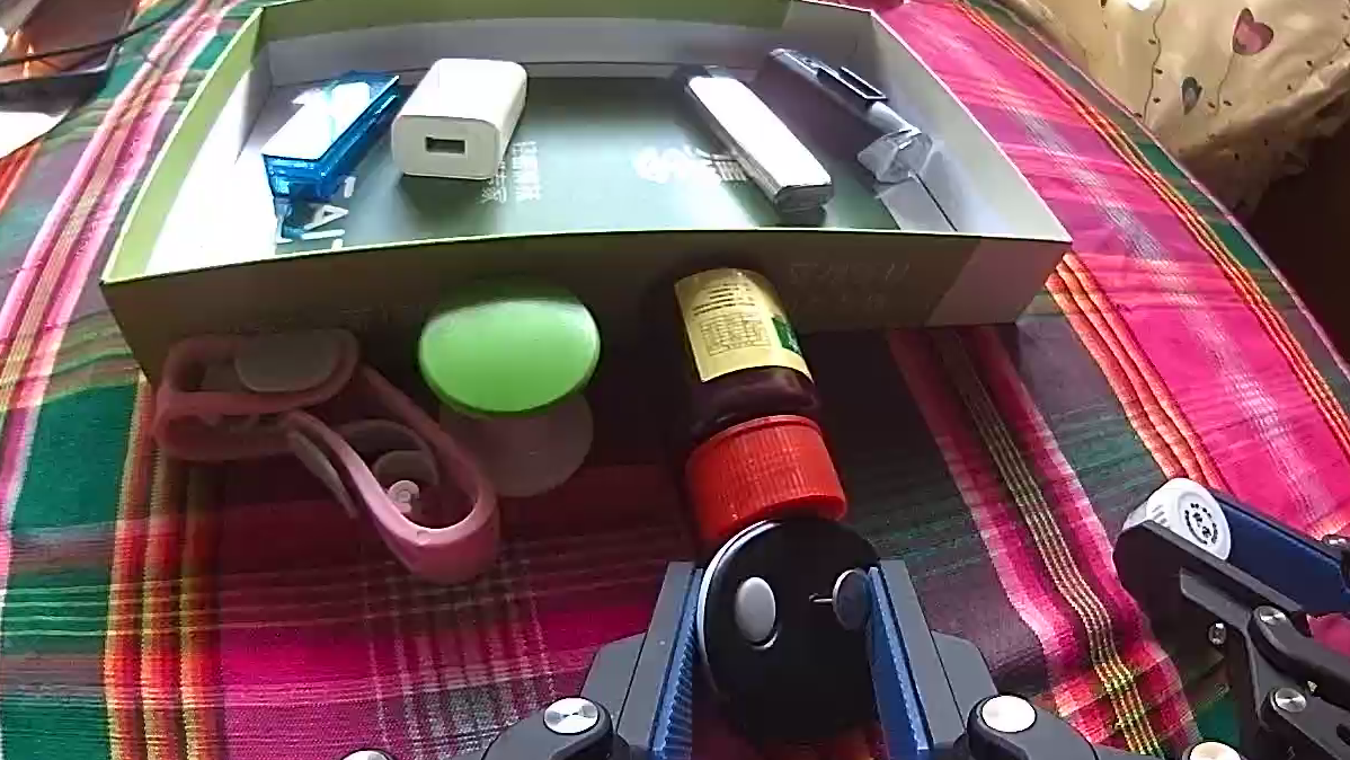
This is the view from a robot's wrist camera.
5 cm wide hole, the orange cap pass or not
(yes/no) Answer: Yes.
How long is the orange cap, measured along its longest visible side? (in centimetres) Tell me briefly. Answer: It comes to about 2.6 cm.
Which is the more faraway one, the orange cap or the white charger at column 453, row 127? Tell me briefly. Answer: Looks like the white charger.
